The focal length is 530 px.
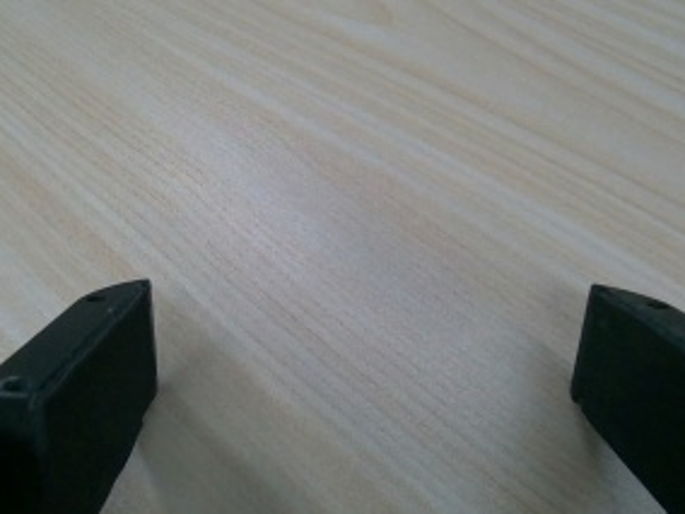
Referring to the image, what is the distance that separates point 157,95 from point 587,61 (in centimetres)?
12.0

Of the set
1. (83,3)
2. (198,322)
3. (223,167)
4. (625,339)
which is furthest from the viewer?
(83,3)

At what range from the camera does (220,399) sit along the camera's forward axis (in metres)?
0.10

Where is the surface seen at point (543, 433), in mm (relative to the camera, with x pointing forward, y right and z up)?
(101, 38, -34)

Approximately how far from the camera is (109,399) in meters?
0.07

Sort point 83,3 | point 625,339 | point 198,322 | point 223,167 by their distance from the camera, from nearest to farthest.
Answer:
point 625,339 → point 198,322 → point 223,167 → point 83,3

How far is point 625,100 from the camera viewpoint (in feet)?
0.48

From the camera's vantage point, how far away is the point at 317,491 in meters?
0.09

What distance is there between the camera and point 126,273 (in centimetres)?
11.3

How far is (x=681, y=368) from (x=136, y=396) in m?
0.08

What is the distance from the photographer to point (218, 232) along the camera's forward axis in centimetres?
12.0

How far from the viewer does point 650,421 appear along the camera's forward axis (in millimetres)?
74

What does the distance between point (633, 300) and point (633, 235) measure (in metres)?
0.05

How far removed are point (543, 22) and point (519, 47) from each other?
0.047 ft

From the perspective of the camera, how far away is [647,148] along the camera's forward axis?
0.14 m

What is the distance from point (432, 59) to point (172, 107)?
0.241 feet

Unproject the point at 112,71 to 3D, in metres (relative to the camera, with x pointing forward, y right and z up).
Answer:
(0.144, -0.065, 0.052)

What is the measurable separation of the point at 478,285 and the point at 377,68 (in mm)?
70

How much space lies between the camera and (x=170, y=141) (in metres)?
0.13

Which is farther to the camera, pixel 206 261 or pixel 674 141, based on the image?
pixel 674 141

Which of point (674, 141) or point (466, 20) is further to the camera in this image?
point (466, 20)

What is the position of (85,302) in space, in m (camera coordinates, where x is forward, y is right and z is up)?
(0.077, -0.039, -0.007)

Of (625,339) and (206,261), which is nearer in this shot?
(625,339)
